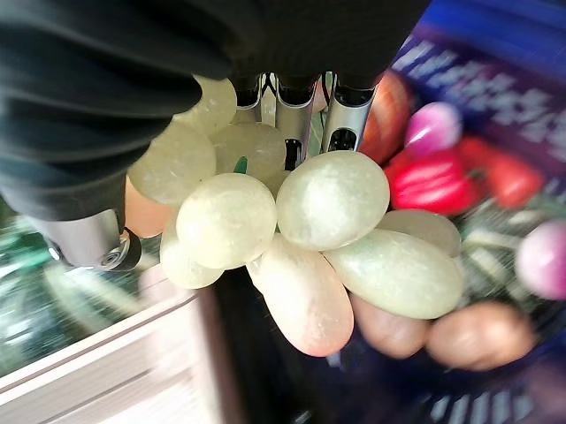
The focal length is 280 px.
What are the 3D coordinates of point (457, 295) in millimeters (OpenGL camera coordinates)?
(66, -25, -98)

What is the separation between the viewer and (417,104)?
36.5 cm

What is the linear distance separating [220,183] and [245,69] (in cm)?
3.1

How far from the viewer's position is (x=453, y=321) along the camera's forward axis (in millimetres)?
301

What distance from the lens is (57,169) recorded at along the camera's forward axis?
1.97 inches

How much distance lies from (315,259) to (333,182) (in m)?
0.03

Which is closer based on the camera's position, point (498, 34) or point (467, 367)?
point (498, 34)

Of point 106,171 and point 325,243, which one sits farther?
point 325,243

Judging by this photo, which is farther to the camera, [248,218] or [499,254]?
[499,254]

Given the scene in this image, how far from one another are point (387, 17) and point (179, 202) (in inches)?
3.05

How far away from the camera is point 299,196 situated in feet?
0.29

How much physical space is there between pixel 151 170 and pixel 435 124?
0.36 meters

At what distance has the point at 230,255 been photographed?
85mm

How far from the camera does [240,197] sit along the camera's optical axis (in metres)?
0.08

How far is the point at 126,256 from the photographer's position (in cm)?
8.8

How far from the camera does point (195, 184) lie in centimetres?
9.5

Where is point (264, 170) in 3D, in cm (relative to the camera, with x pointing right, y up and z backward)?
(-0.2, 2.2, -11.3)

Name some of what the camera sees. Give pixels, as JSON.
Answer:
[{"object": "green grapes", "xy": [302, 221]}]
